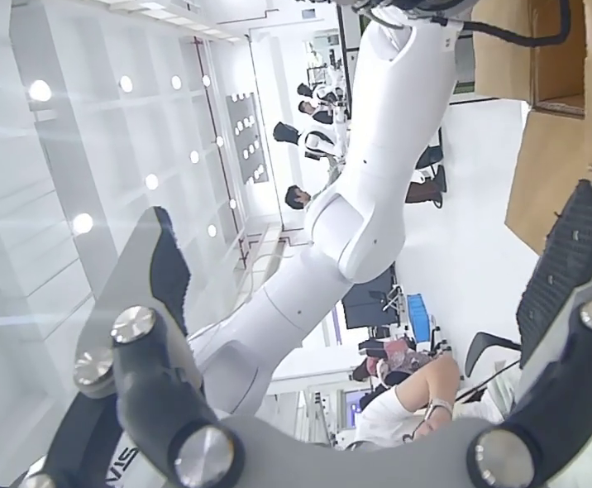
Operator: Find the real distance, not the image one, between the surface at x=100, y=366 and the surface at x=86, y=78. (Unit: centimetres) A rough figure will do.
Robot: 605
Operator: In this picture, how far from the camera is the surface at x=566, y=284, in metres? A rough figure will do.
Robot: 0.07
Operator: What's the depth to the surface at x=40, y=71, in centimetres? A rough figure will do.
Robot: 456
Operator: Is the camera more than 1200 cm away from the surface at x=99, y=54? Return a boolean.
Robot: false
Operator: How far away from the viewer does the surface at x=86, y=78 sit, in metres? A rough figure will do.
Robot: 5.12
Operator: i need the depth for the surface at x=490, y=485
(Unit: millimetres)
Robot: 53
